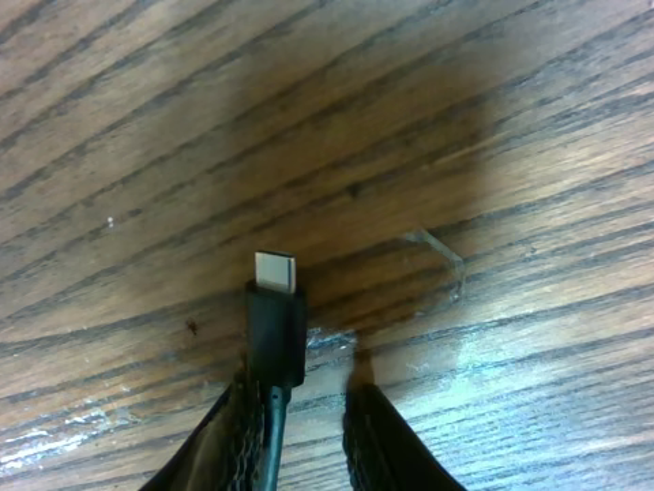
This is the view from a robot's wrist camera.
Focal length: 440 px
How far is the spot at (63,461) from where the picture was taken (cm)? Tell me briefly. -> Its depth is about 10.8 cm.
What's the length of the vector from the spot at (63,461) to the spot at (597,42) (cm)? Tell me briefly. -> That's roughly 14.4 cm.
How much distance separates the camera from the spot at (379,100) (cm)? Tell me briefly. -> About 7.6 cm from the camera.
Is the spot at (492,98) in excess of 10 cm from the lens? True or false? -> false
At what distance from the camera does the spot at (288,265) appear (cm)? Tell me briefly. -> Approximately 8.4 cm.
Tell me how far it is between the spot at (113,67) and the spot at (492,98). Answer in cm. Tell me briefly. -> Just about 6.5 cm.
